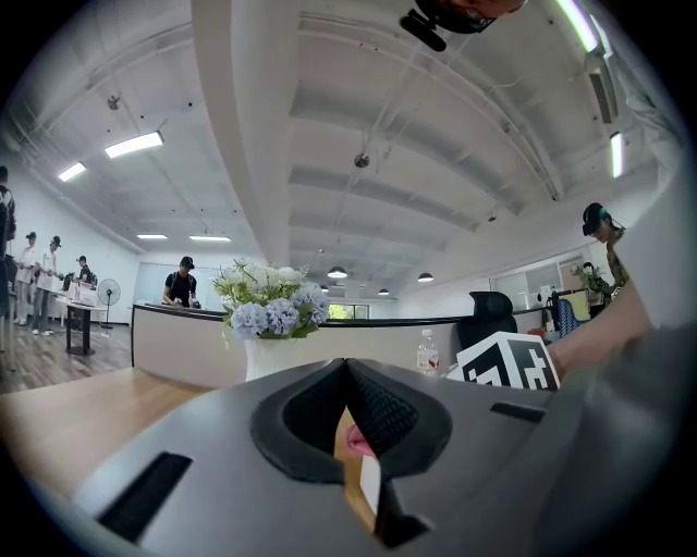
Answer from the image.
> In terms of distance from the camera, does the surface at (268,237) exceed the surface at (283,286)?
yes
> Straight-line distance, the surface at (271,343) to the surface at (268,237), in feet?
8.2
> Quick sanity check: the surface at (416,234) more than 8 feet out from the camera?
yes
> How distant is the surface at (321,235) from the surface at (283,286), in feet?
14.8
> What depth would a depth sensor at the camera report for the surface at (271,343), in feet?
0.6
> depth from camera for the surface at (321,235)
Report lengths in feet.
14.9
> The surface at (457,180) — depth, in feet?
8.5
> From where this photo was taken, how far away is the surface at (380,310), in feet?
20.4
